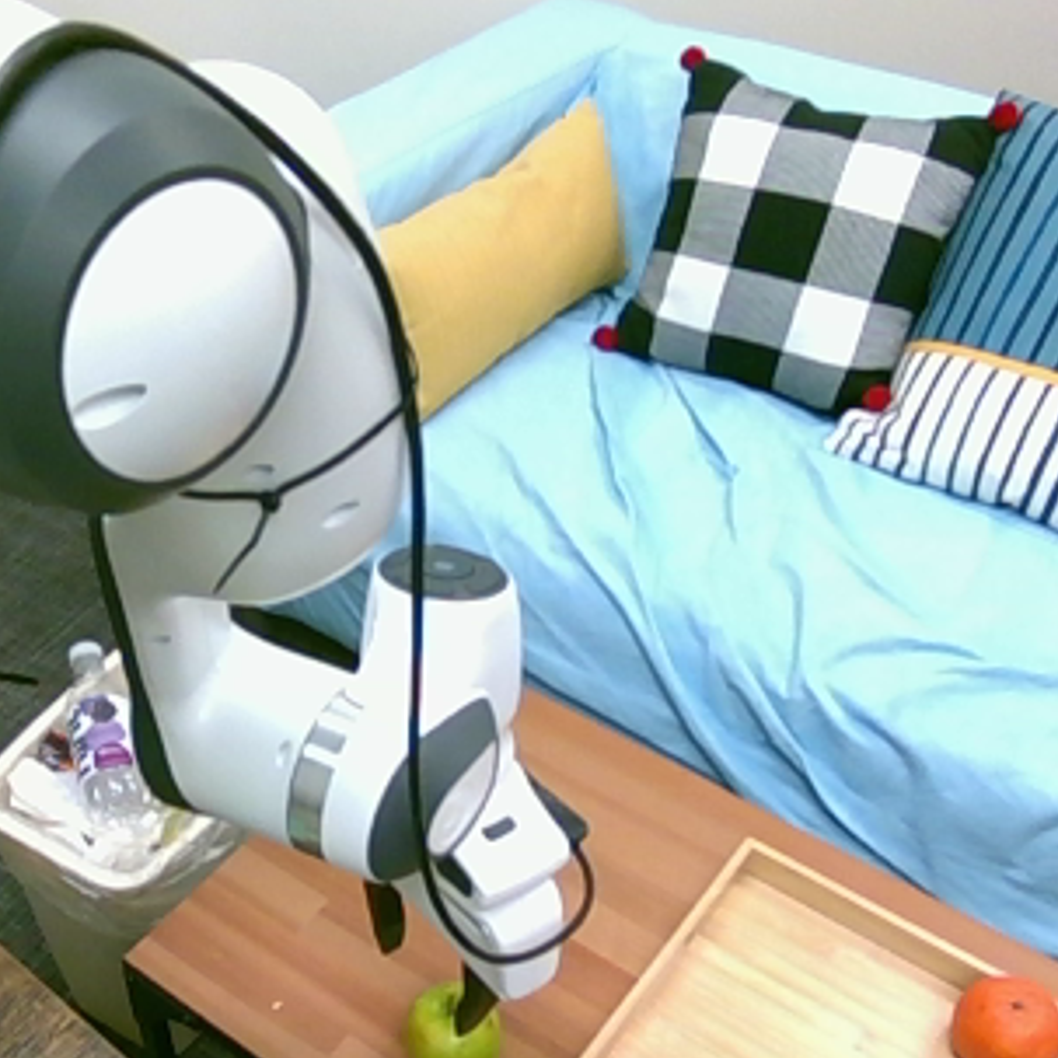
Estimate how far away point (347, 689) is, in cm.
68.9
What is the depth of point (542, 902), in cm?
78.2
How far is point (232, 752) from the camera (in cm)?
69.0
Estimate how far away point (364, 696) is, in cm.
67.9
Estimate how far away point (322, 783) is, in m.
0.668
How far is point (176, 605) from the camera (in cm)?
61.9
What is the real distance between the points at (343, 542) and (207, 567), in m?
0.054
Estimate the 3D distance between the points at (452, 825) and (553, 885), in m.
0.120
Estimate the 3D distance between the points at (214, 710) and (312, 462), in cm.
23.8
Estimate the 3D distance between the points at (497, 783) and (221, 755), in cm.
17.3
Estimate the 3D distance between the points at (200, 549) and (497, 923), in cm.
34.7
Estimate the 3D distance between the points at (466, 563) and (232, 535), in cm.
25.4
